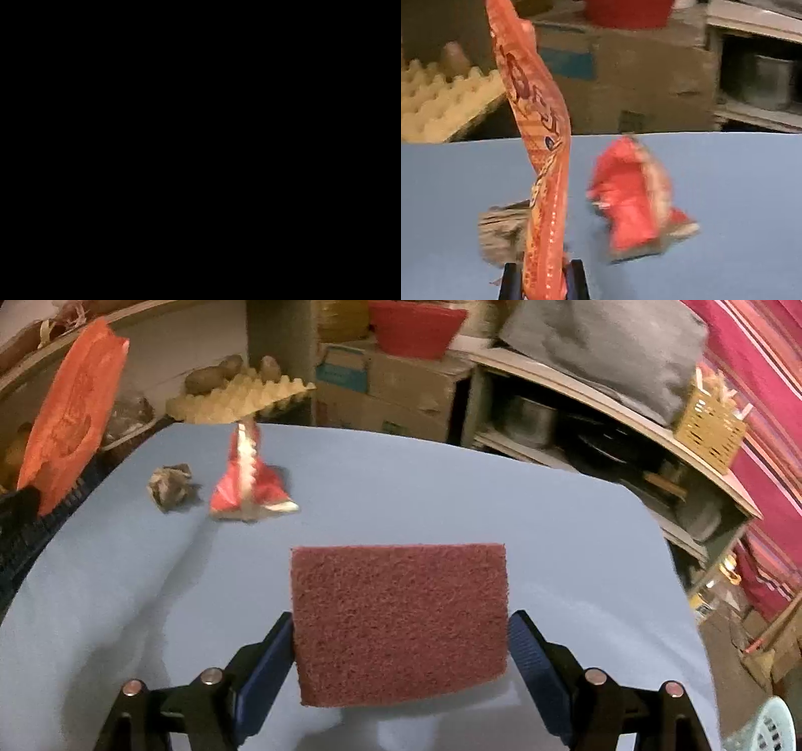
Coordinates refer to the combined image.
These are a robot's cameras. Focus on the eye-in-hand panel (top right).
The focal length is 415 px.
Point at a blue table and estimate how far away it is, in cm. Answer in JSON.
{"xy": [742, 231], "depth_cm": 30.1}
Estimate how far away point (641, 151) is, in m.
0.284
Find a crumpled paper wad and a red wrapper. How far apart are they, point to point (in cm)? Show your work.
Crumpled paper wad: pixel (497, 231), depth: about 27.6 cm
Red wrapper: pixel (632, 204), depth: about 28.9 cm
Gap in the image plane: about 9.6 cm
Depth gap = 28.9 - 27.6 = 1.3 cm
Total distance = sqrt(gap in the image plane^2 + depth gap^2) = sqrt(9.6^2 + 1.3^2) = 9.7 cm
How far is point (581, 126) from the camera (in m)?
0.765
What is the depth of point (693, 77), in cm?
61.7
